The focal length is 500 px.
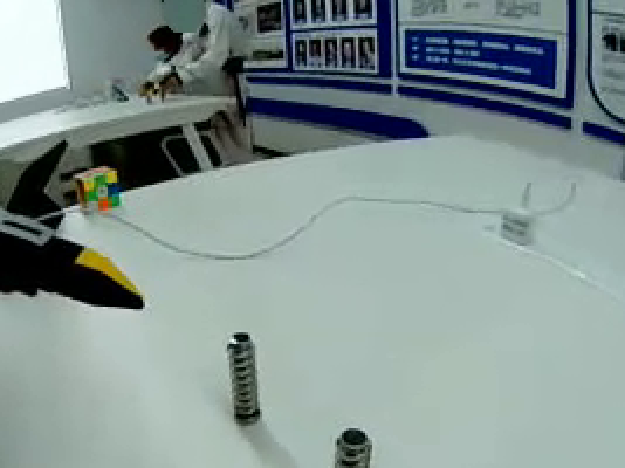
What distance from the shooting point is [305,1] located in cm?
349.1

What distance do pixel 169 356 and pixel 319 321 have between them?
4.75 inches

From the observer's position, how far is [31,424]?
10.62 inches

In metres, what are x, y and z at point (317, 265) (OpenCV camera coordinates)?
(0.005, 0.031, 0.489)

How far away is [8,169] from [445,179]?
2423 mm

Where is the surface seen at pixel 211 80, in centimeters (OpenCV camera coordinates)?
(-53.0, -87.1, 262.4)

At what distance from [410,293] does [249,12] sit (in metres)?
4.29

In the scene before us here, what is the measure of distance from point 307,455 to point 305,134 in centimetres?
387.1

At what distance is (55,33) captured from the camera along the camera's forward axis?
377.8 cm

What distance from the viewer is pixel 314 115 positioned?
383.3 cm

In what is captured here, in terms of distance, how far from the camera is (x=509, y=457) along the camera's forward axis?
0.25 meters

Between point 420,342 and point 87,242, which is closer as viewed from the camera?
point 420,342

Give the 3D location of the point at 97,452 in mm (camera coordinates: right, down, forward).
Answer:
(-127, 125, 250)

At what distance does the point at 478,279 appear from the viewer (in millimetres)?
460

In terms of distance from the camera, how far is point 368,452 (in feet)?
0.63

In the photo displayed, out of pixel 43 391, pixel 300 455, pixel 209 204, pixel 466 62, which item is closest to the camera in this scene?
pixel 300 455

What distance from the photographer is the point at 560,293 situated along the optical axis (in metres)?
0.44

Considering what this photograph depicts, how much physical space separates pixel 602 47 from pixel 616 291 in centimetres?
196.4

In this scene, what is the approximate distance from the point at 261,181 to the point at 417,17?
2.38m

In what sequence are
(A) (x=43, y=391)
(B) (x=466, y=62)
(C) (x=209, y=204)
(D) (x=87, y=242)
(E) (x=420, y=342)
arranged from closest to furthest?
(A) (x=43, y=391) < (E) (x=420, y=342) < (D) (x=87, y=242) < (C) (x=209, y=204) < (B) (x=466, y=62)

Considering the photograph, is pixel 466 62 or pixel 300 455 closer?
pixel 300 455

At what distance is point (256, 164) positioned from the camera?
0.90 metres

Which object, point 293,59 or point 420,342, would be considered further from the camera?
point 293,59
